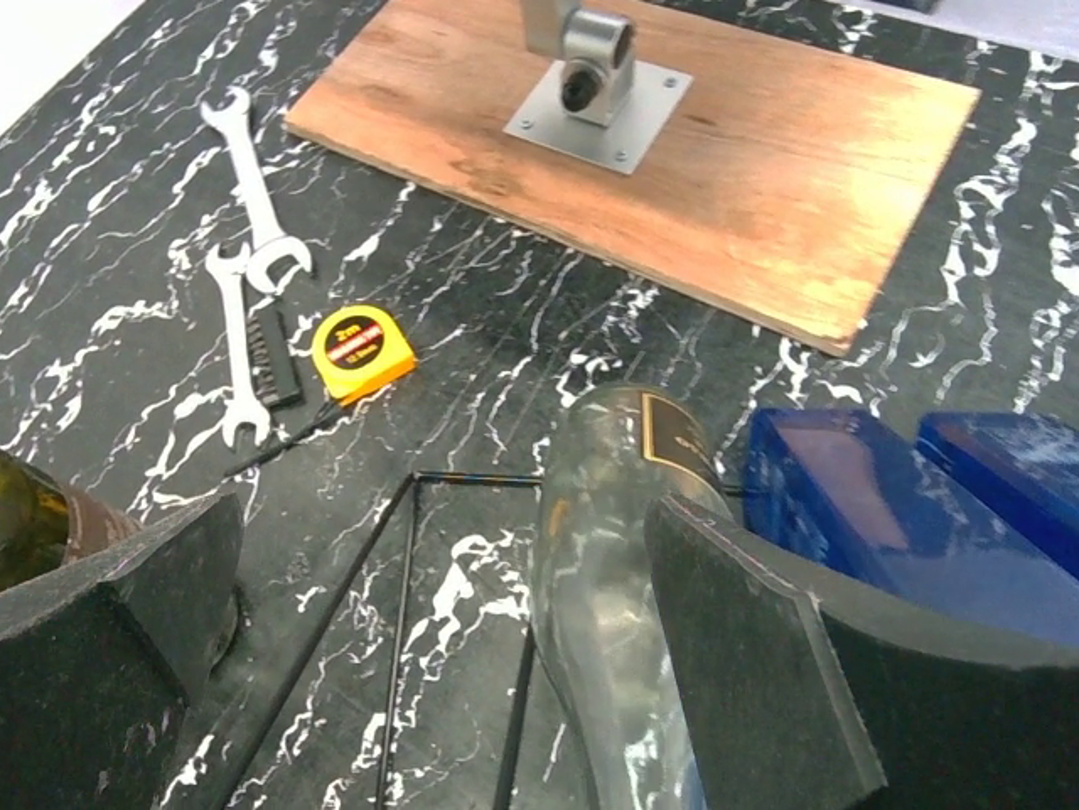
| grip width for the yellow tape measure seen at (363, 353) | 5.6 centimetres |
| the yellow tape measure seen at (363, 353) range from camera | 45.7 centimetres |
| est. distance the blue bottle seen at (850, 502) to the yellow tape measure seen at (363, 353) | 28.8 centimetres |
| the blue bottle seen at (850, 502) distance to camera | 26.0 centimetres |
